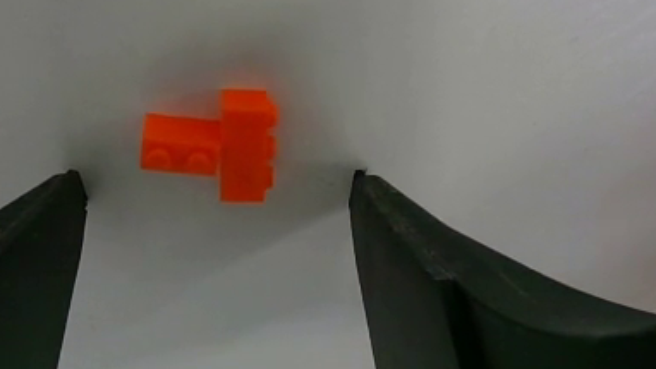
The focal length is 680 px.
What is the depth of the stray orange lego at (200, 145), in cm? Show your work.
True span ≈ 2.7 cm
Endpoints: (141, 145), (275, 145)
Span in the image = 275 - 141 = 134 px
Distance from the camera = focal length · true span / span in the image = 680 · 2.7 / 134 = 13.7 cm
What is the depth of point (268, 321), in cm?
17.4
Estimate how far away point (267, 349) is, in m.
0.180
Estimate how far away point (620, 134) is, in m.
0.144
